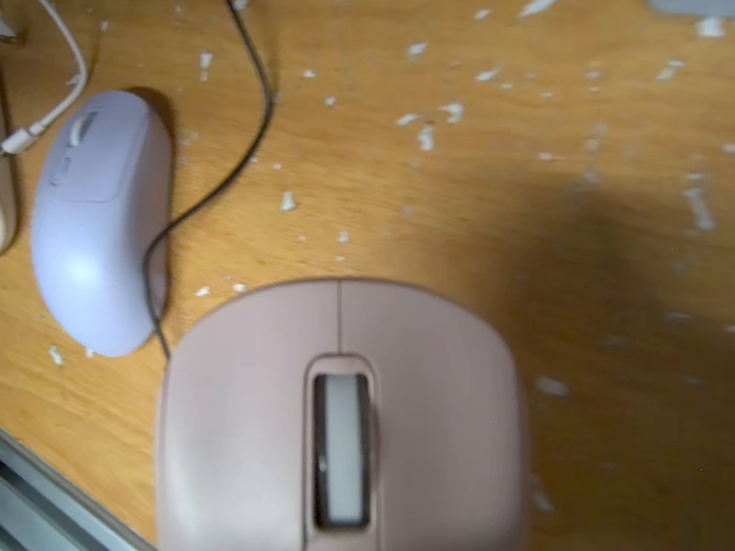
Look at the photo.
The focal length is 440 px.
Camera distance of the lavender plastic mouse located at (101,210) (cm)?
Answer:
17.7 centimeters.
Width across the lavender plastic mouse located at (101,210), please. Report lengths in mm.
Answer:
51 millimeters.
